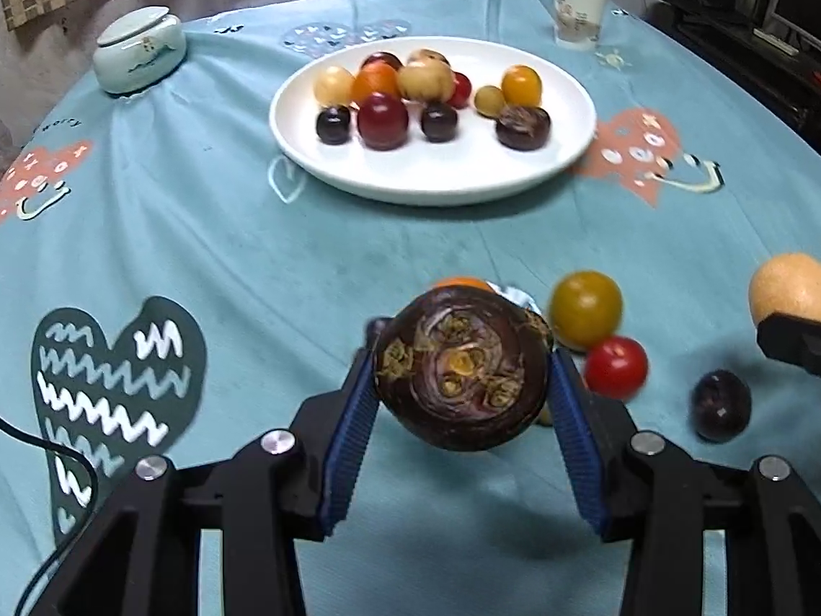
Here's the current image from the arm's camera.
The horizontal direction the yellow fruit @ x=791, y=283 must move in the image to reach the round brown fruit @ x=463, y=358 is left.
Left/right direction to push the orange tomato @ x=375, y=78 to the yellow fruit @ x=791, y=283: right.
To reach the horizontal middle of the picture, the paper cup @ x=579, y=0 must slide left.
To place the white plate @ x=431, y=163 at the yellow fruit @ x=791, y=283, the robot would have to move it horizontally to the right in the image.
